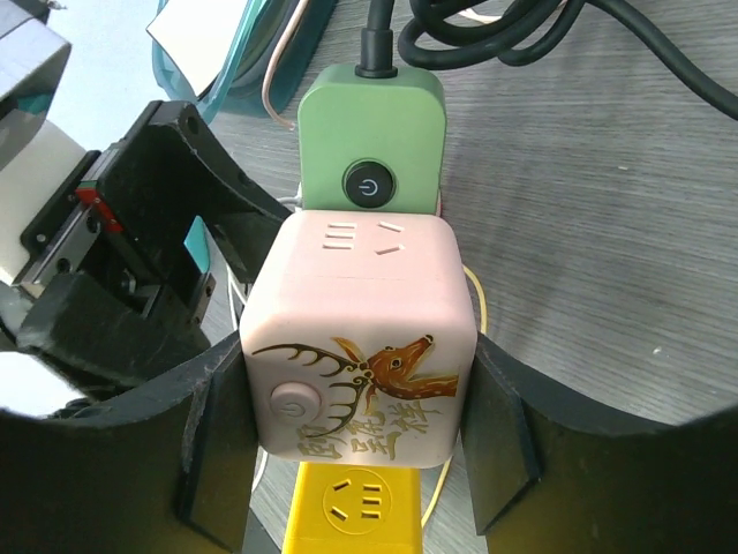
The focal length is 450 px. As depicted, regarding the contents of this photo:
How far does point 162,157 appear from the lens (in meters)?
0.184

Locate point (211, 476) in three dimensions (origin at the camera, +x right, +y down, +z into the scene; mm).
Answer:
(-32, 40, 91)

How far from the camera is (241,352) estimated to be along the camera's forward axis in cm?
11.2

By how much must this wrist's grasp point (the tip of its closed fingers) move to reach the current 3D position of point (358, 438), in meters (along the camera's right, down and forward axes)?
(-0.001, 0.025, -0.028)

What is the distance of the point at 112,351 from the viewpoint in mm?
137

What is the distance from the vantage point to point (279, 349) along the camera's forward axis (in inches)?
4.16

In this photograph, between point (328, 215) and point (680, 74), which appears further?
point (680, 74)

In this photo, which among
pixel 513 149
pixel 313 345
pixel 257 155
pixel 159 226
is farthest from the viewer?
pixel 257 155

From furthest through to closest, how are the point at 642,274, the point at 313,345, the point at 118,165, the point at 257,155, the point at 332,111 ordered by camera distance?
the point at 257,155, the point at 642,274, the point at 118,165, the point at 332,111, the point at 313,345

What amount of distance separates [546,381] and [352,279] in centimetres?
4.9

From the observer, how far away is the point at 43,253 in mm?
144

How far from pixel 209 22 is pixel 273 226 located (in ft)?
1.087

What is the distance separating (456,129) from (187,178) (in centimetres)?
18.5

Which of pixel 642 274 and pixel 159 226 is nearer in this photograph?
pixel 159 226

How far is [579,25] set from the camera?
0.811 feet

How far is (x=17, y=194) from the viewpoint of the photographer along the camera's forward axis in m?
0.142

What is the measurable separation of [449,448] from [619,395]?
138 millimetres

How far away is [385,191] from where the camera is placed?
0.146 m

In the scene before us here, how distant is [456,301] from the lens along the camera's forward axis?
108 millimetres

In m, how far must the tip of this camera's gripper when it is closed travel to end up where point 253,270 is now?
0.098

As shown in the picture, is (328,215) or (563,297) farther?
(563,297)

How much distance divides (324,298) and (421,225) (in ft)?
0.146

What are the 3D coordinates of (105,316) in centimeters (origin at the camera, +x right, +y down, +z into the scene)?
(-8.0, 1.2, 13.5)

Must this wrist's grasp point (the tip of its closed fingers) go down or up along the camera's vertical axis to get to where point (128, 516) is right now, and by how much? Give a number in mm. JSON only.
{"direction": "down", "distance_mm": 16}

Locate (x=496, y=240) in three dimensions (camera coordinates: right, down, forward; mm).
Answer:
(76, -22, 273)

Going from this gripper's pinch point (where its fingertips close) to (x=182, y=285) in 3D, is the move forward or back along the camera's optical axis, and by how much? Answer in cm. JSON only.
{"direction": "forward", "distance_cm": 5.3}

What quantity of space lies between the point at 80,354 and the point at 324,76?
4.27 inches
